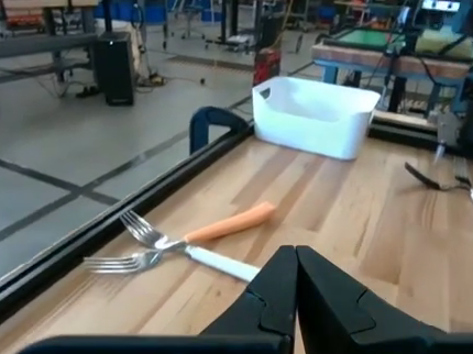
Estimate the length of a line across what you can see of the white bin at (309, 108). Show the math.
Real size ≈ 18.2 cm
Edges: (253, 104), (367, 127)
Apparent size = √((367 - 253)² + (127 - 104)²) = 116 px
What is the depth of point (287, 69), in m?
4.336
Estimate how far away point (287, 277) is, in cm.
8.0
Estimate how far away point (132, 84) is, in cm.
342.4
